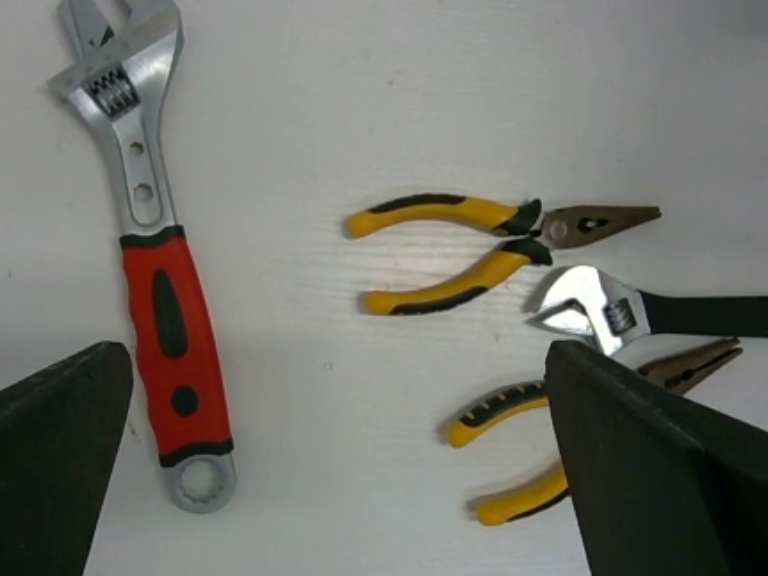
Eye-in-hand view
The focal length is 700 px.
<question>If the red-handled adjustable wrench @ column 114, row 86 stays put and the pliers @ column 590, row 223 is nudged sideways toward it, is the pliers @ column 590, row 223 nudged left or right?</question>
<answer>left</answer>
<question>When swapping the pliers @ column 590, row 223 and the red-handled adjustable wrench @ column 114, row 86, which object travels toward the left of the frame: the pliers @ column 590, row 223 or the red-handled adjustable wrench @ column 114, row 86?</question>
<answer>the pliers</answer>
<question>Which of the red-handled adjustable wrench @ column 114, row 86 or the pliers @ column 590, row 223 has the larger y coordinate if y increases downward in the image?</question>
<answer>the pliers</answer>
